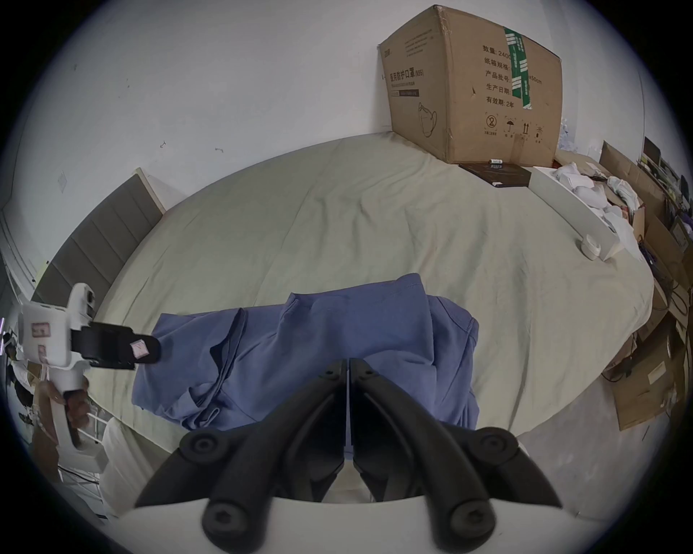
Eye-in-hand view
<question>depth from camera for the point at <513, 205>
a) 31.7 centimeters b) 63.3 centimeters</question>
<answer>a) 31.7 centimeters</answer>
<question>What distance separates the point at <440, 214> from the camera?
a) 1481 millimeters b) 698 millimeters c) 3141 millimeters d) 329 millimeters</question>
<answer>d) 329 millimeters</answer>
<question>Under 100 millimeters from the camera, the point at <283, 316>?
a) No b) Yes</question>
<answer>a) No</answer>
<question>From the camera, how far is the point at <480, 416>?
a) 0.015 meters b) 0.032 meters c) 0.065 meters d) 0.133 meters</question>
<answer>d) 0.133 meters</answer>
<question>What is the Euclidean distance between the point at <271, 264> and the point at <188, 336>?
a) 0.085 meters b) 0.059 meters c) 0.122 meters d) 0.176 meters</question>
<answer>d) 0.176 meters</answer>
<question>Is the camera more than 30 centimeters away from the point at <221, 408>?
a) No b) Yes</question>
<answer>a) No</answer>
